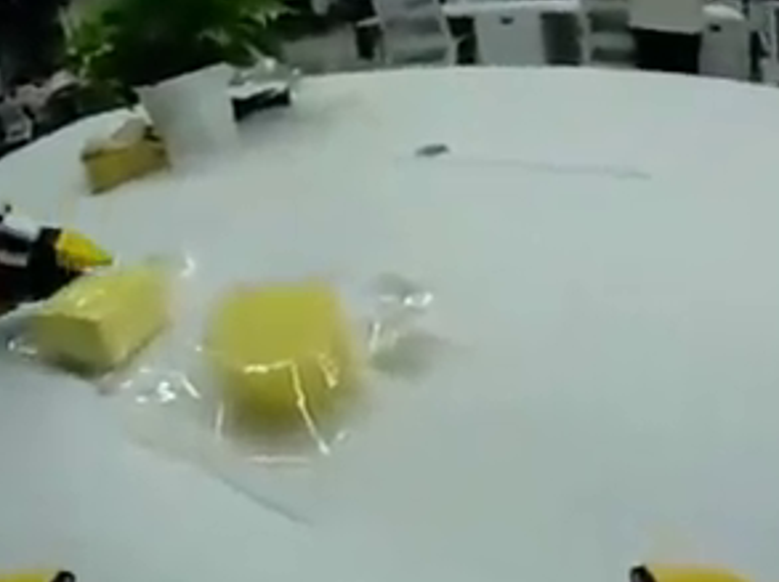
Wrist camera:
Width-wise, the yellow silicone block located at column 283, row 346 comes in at 7.5 centimeters.
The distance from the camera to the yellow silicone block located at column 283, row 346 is 27.9 centimeters.
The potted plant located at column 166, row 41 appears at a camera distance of 73.2 centimeters.
